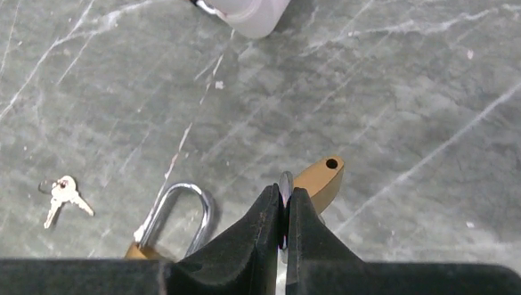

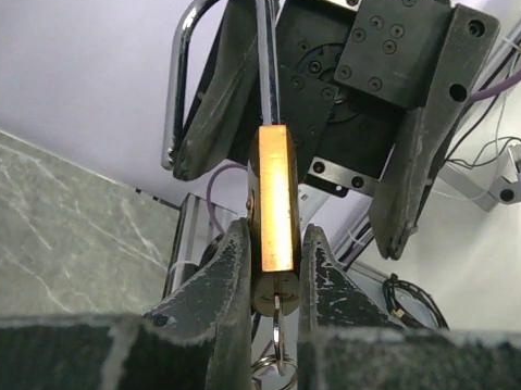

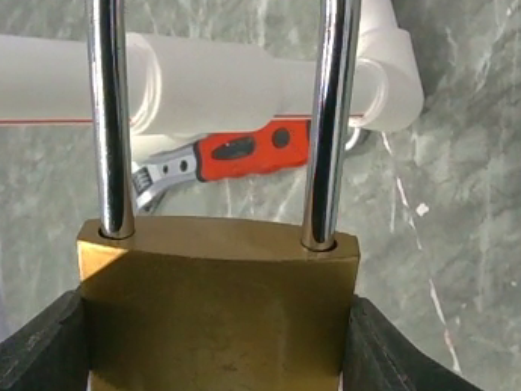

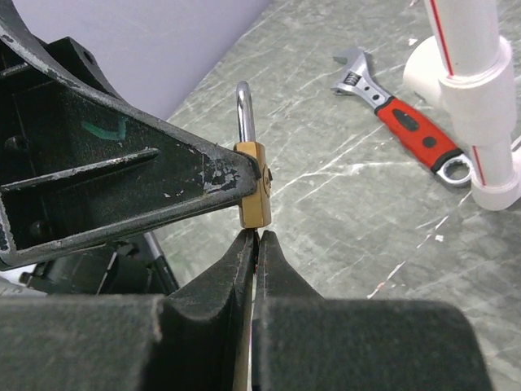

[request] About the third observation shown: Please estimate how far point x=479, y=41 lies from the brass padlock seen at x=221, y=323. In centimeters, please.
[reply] 24.8 cm
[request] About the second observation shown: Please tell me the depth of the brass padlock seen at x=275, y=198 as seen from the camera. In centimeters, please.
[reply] 12.8 cm
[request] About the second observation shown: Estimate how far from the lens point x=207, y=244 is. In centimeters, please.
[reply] 72.4 cm
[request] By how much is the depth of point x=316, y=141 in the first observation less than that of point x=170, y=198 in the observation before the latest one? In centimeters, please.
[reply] 22.4 cm
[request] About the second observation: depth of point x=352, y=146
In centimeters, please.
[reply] 22.6 cm
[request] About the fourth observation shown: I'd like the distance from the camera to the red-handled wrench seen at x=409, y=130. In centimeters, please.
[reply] 36.5 cm
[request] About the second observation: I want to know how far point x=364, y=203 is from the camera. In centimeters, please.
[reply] 83.6 cm
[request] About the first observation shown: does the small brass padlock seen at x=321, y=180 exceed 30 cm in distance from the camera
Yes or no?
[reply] no
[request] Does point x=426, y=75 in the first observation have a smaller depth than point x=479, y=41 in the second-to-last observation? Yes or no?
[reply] yes
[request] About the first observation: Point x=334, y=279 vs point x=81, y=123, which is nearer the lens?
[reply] point x=334, y=279
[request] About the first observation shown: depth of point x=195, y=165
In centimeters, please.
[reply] 30.9 cm
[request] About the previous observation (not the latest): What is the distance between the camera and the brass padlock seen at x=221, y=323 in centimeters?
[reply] 13.4 cm
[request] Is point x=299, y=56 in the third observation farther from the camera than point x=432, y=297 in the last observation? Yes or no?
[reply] yes
